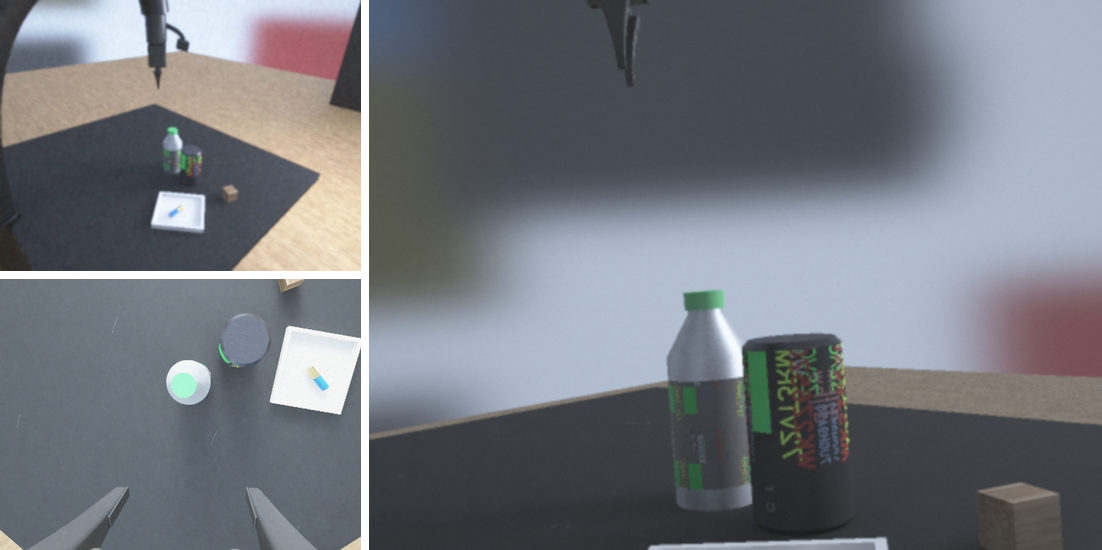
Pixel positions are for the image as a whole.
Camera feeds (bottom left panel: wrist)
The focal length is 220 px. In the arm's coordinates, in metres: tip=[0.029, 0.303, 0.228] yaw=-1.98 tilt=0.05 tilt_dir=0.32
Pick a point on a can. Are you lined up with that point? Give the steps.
Can: pixel (244, 341)
Where the gripper would land: (207, 402)
Error right in the image ≈ 0.051 m
Error up in the image ≈ 0.098 m
Image right, in the arm's axes = (cos(yaw), sin(yaw)) = (cos(-1.98), sin(-1.98)) = (-0.398, -0.917)
Image up, in the arm's axes = (-sin(yaw), cos(yaw)) = (0.917, -0.398)
Move = error right × image right + error up × image up = 0.051 × (-0.398, -0.917) + 0.098 × (0.917, -0.398) = (0.070, -0.086) m
Target = tip + move = (0.029, 0.303) + (0.070, -0.086) = (0.099, 0.217) m
Length of the move = √(0.070² + (-0.086)²) = 0.111 m
Lined up (within 0.02 m)? 0.111 ≥ 0.02, so no
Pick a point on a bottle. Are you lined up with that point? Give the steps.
Bottle: pixel (188, 382)
Where the gripper would land: (207, 402)
Error right in the image ≈ -0.017 m
Error up in the image ≈ 0.046 m
Image right, in the arm's axes = (cos(yaw), sin(yaw)) = (cos(-1.98), sin(-1.98)) = (-0.398, -0.917)
Image up, in the arm's axes = (-sin(yaw), cos(yaw)) = (0.917, -0.398)
Move = error right × image right + error up × image up = -0.017 × (-0.398, -0.917) + 0.046 × (0.917, -0.398) = (0.049, -0.003) m
Target = tip + move = (0.029, 0.303) + (0.049, -0.003) = (0.078, 0.300) m
Length of the move = √(0.049² + (-0.003)²) = 0.049 m
Lined up (within 0.02 m)? 0.049 ≥ 0.02, so no
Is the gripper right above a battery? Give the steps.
Battery: pixel (317, 377)
Where the gripper would land: (207, 402)
Error right in the image ≈ 0.196 m
Error up in the image ≈ 0.047 m
Image right, in the arm's axes = (cos(yaw), sin(yaw)) = (cos(-1.98), sin(-1.98)) = (-0.398, -0.917)
Image up, in the arm's axes = (-sin(yaw), cos(yaw)) = (0.917, -0.398)
Move = error right × image right + error up × image up = 0.196 × (-0.398, -0.917) + 0.047 × (0.917, -0.398) = (-0.035, -0.198) m
Target = tip + move = (0.029, 0.303) + (-0.035, -0.198) = (-0.006, 0.105) m
Length of the move = √((-0.035)² + (-0.198)²) = 0.201 m
Lined up (within 0.02 m)? 0.201 ≥ 0.02, so no
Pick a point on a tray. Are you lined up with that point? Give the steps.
Tray: pixel (327, 362)
Where the gripper would land: (207, 402)
Error right in the image ≈ 0.218 m
Error up in the image ≈ 0.076 m
Image right, in the arm's axes = (cos(yaw), sin(yaw)) = (cos(-1.98), sin(-1.98)) = (-0.398, -0.917)
Image up, in the arm's axes = (-sin(yaw), cos(yaw)) = (0.917, -0.398)
Move = error right × image right + error up × image up = 0.218 × (-0.398, -0.917) + 0.076 × (0.917, -0.398) = (-0.017, -0.230) m
Target = tip + move = (0.029, 0.303) + (-0.017, -0.230) = (0.012, 0.073) m
Length of the move = √((-0.017)² + (-0.230)²) = 0.231 m
Lined up (within 0.02 m)? 0.231 ≥ 0.02, so no
